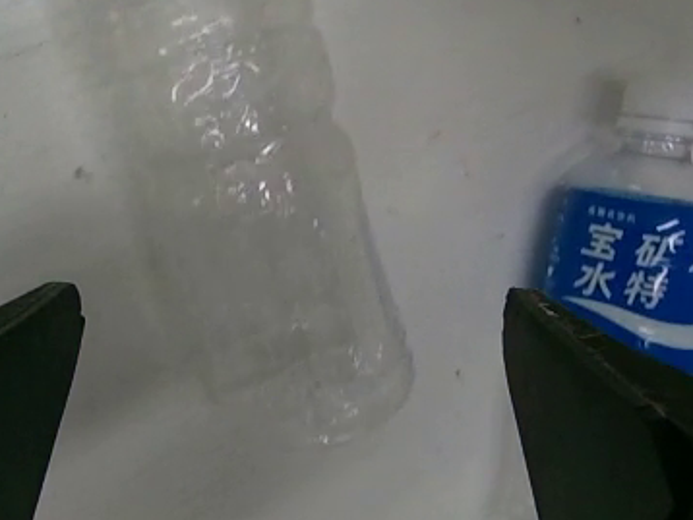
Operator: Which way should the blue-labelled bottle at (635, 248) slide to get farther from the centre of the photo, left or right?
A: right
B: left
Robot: A: right
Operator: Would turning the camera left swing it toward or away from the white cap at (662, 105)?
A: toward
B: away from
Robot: B: away from
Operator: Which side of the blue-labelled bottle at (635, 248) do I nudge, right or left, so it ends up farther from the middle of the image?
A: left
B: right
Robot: A: left
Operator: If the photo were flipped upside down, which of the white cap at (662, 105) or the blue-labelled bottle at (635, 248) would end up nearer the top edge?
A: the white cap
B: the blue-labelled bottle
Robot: B: the blue-labelled bottle
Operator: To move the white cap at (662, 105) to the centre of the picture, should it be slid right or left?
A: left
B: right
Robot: A: left
